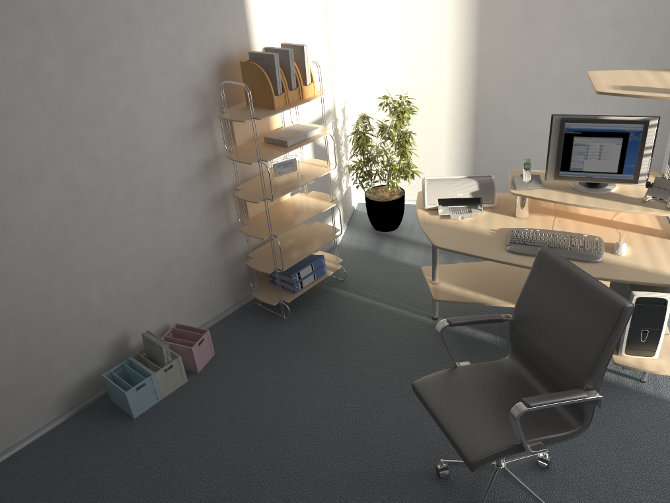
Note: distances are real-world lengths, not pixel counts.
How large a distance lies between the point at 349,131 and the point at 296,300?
1705 mm

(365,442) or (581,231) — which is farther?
(581,231)

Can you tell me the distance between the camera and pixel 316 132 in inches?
146

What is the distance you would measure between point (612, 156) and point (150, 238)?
8.55ft

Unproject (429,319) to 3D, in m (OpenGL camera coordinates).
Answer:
(0.62, -0.44, -3.81)

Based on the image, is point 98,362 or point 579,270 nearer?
point 579,270

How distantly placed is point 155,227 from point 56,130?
80 cm

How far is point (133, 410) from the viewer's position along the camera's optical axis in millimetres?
3232

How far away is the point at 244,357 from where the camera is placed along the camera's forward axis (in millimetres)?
3630

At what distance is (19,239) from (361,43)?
3035 mm

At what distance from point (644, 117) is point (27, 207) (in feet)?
10.2

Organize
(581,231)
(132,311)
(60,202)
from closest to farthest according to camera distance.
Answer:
(60,202), (581,231), (132,311)

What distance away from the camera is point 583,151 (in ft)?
10.3

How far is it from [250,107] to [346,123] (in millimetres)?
1819

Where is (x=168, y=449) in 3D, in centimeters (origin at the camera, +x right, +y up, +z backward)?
(-87, -103, -304)

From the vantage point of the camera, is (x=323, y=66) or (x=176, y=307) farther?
(x=323, y=66)

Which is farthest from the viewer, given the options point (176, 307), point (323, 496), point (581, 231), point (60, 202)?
point (176, 307)

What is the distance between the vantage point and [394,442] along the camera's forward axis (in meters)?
2.96

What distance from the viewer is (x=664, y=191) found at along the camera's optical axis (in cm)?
299

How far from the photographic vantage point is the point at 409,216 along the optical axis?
510cm

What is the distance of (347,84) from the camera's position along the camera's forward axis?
4.90 m

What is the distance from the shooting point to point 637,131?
3.02m

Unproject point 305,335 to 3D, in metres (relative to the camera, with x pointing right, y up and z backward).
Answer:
(-0.19, -0.54, -3.77)
